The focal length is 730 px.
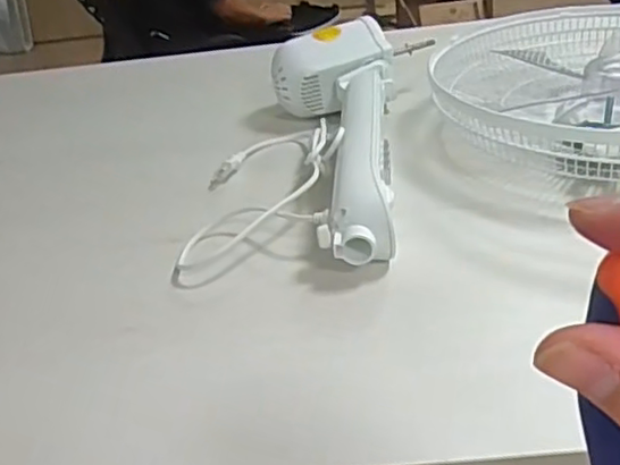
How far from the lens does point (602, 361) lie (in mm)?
147

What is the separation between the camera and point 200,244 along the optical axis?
0.733 metres

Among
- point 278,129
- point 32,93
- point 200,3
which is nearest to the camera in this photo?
point 278,129

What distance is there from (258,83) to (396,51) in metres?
0.241

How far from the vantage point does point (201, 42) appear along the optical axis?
7.145 ft

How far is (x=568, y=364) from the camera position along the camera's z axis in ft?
0.493

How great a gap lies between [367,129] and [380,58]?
226 mm

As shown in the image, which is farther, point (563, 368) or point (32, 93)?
point (32, 93)

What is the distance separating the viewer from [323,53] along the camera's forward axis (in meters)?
0.942

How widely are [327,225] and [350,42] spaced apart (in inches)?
14.74

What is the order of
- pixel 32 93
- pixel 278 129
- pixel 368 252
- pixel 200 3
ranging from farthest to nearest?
pixel 200 3 > pixel 32 93 > pixel 278 129 > pixel 368 252

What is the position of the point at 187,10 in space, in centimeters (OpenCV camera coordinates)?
(-35.5, -64.7, 213.0)

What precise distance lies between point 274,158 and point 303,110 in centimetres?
8.7

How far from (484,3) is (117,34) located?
1180mm

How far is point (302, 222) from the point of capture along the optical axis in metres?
0.771

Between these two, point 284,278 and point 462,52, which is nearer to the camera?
point 284,278

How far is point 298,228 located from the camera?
2.509 feet

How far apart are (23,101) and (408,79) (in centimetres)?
68.8

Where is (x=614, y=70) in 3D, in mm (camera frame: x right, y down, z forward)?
(356, -189, 844)

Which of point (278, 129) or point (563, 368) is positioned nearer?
point (563, 368)

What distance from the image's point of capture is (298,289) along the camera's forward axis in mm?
668

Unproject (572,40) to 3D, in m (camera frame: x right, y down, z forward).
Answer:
(0.366, -0.268, 1.007)

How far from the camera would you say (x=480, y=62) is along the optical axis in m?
0.954
